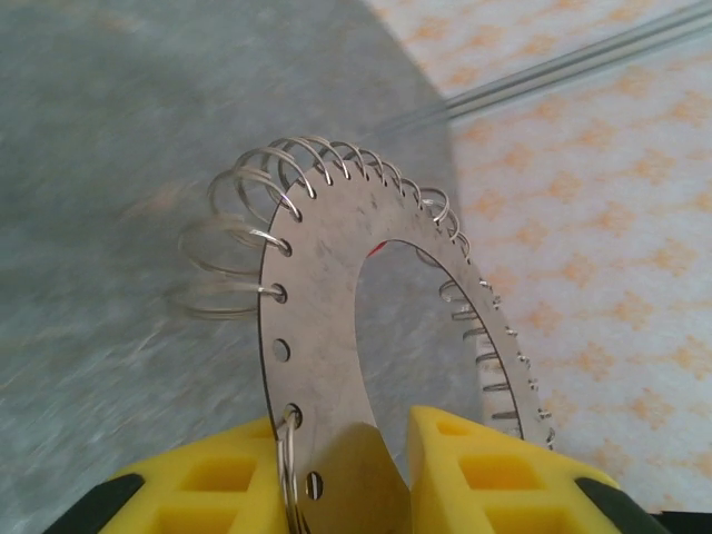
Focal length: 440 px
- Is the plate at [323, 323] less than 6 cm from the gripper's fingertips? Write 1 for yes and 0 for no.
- 1
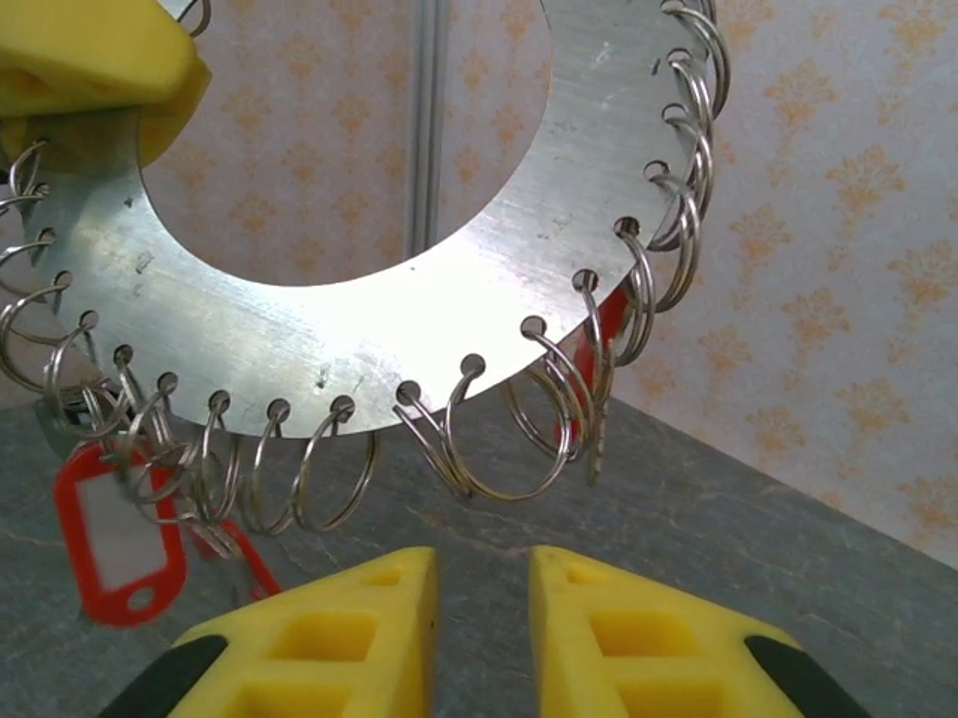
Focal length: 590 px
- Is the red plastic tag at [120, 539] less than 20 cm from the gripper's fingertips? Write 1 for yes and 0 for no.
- 1
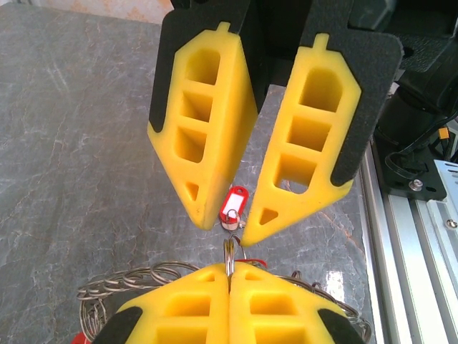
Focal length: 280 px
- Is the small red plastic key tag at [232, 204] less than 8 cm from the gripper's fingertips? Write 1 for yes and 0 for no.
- 0
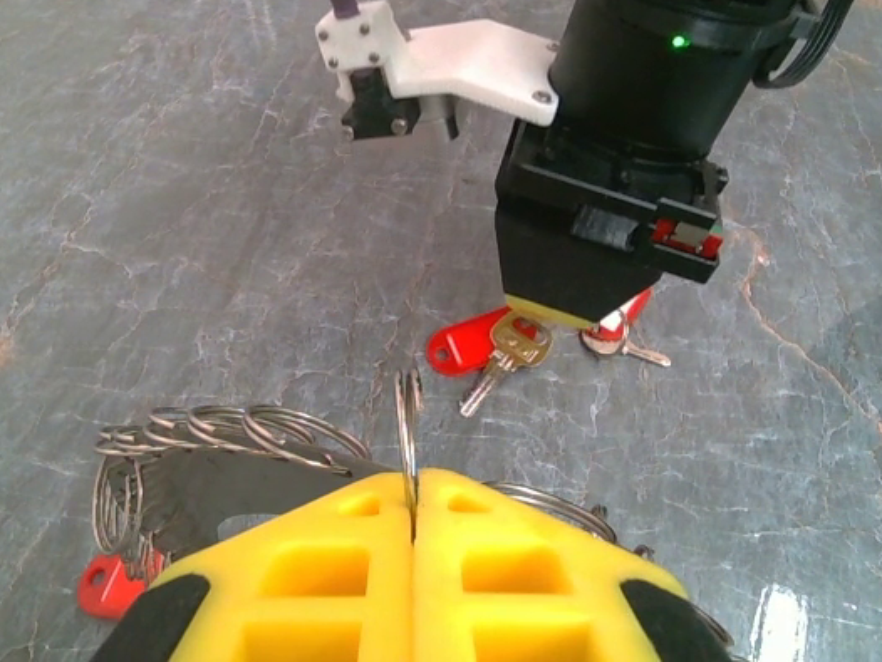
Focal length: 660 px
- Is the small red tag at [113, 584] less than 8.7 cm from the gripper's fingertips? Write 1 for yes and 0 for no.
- 0
